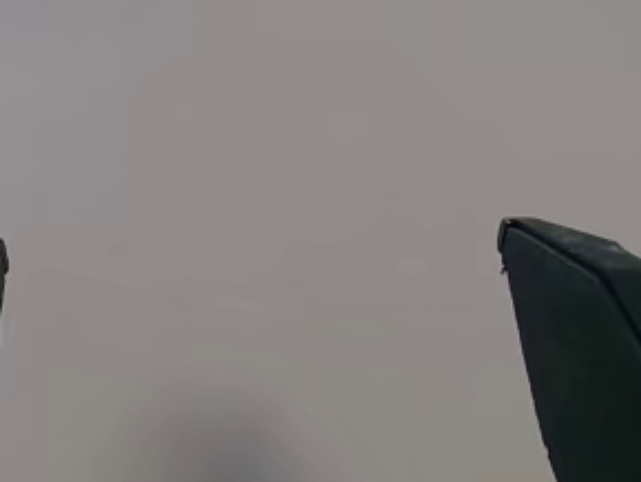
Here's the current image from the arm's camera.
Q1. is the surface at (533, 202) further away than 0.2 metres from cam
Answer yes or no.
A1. yes

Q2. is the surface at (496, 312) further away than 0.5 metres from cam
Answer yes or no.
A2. no

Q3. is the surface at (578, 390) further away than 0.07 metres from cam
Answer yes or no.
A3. yes

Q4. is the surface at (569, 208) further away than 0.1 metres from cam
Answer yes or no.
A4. yes

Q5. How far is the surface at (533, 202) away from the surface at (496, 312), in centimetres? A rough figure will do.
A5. 5 centimetres

